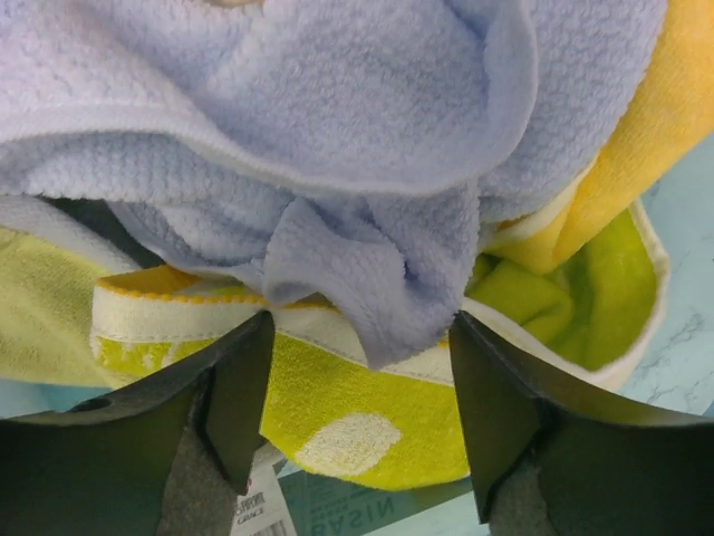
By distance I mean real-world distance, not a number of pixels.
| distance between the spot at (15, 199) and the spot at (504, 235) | 18.6 centimetres. |
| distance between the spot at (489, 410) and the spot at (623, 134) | 11.1 centimetres. |
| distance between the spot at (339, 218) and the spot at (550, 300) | 12.6 centimetres. |
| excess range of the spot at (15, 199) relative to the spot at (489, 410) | 5.0 centimetres. |
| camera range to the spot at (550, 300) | 20.4 centimetres. |
